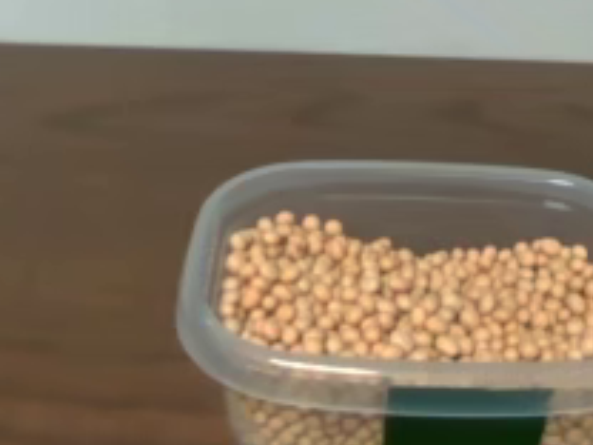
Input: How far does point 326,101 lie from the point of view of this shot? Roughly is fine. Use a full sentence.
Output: The estimated depth of point 326,101 from the camera is 563 mm.
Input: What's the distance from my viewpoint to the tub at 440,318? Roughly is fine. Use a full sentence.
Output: From the viewpoint of this photo, the tub at 440,318 is 304 mm away.
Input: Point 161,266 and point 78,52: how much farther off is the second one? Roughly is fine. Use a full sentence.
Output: Measured from the camera, point 78,52 sits behind point 161,266 by 194 mm.
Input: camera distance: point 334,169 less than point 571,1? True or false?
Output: true
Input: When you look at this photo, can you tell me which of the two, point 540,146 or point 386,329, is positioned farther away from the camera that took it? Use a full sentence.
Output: In this photo, of point 540,146 and point 386,329, the more distant one is point 540,146.
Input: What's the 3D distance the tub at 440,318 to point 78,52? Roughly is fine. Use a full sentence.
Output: As the crow flies, the tub at 440,318 to point 78,52 is 390 mm.
